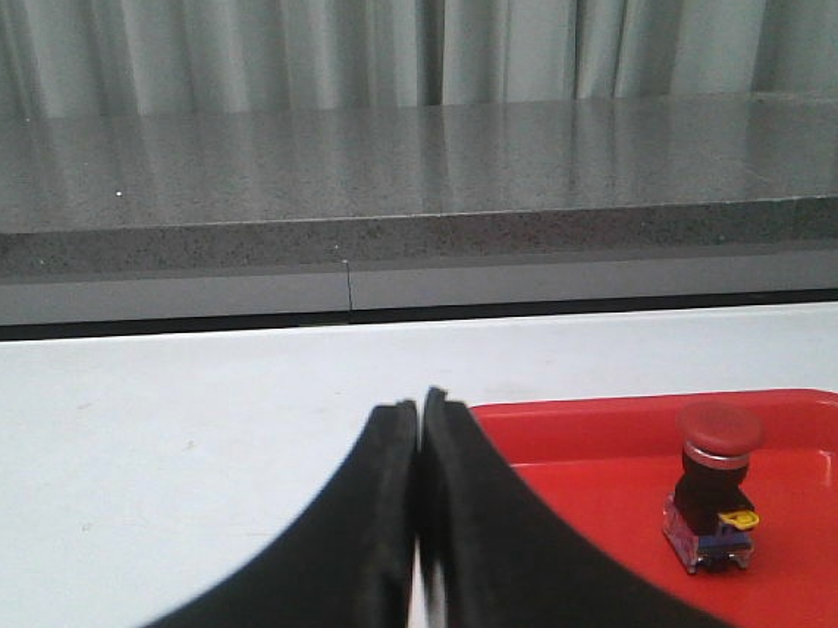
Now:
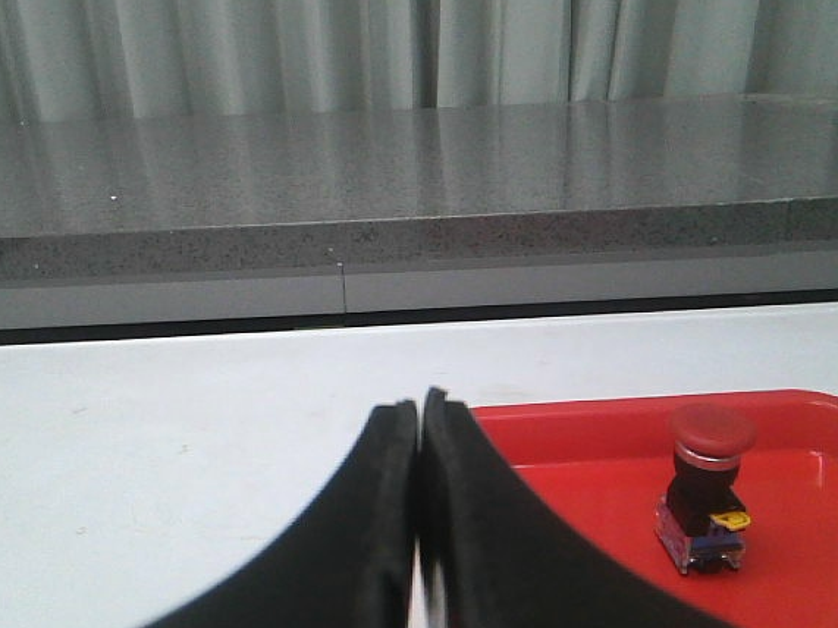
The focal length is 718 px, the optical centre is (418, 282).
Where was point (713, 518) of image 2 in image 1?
[722, 517]
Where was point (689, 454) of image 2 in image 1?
[697, 452]
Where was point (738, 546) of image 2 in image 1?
[747, 545]
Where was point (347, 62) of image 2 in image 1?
[352, 60]
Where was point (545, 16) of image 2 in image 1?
[551, 14]
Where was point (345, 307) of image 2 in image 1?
[350, 304]
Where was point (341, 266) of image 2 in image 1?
[346, 263]
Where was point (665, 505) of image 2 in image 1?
[673, 504]
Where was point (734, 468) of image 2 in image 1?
[743, 467]
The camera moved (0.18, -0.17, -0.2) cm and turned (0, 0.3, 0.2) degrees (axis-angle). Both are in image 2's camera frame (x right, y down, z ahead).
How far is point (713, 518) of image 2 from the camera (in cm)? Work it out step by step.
Same point in image 1: (722, 517)
Lens distortion: small
Without the rotation = (722, 517) rotated by (0, -0.3, -0.2) degrees = (718, 515)
Shift in x = 718 - 713 = 5 px, too small to triangulate
Depth: about 34.0 cm
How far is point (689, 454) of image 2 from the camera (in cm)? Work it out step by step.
Same point in image 1: (697, 452)
Lens distortion: small
Without the rotation = (697, 452) rotated by (0, -0.3, -0.2) degrees = (693, 451)
Shift in x = 693 - 689 = 4 px, too small to triangulate
Depth: about 33.5 cm
